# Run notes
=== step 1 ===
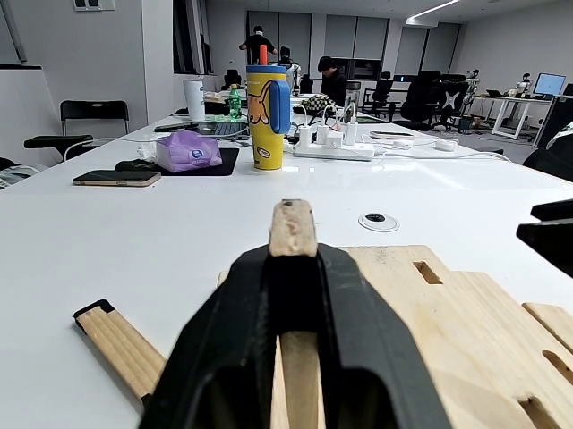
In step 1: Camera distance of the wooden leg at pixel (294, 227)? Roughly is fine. 8 centimeters
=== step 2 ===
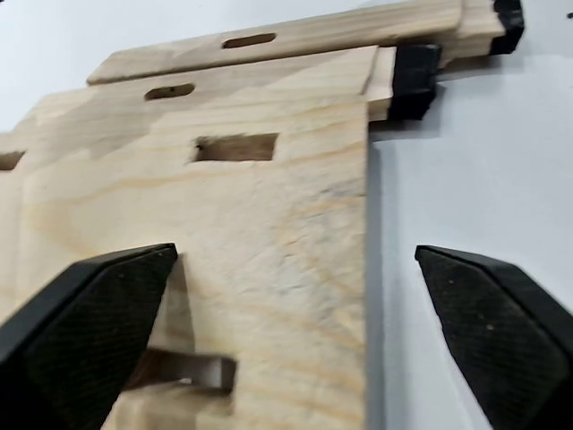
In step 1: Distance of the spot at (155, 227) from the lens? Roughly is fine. 37 centimeters
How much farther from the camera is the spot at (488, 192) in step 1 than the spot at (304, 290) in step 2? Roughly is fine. 44 centimeters
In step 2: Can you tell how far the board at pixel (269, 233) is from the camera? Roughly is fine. 10 centimeters
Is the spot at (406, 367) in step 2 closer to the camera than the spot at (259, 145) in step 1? yes
